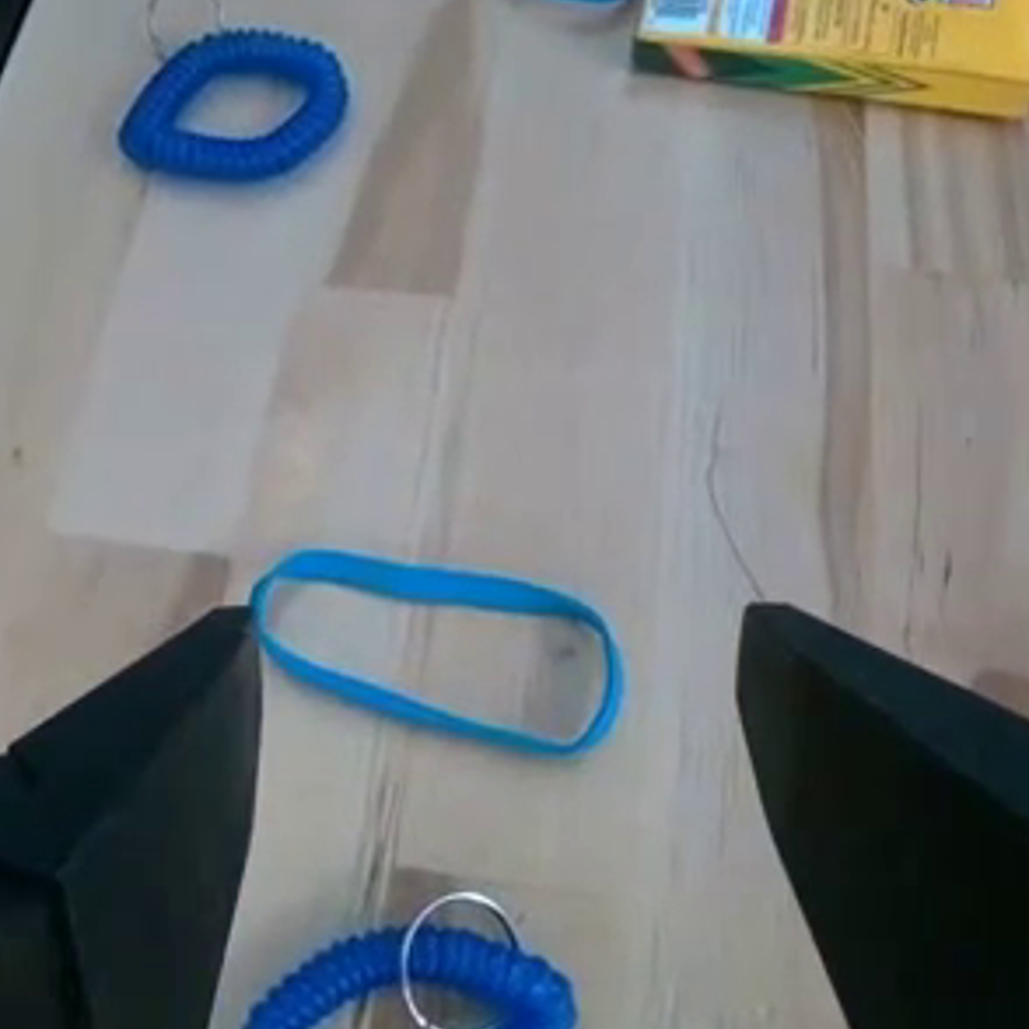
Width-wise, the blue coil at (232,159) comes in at 54 mm.
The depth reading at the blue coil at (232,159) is 279 mm.
